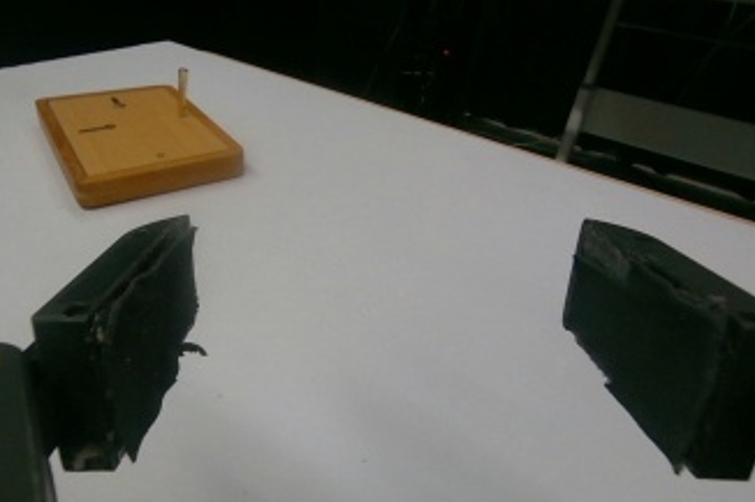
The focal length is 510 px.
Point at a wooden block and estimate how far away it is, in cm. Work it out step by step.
Pixel: (137, 146)
Edges: (56, 155), (212, 122)
Apparent span = sqrt((212 - 56)**2 + (155 - 122)**2) = 159 px
Physical span ~ 11.9 cm
Distance from the camera = focal length * physical span / apparent span = 510 * 11.9 / 159 = 38.2 cm
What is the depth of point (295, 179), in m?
0.392
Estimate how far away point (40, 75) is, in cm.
55.1
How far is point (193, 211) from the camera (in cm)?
33.9
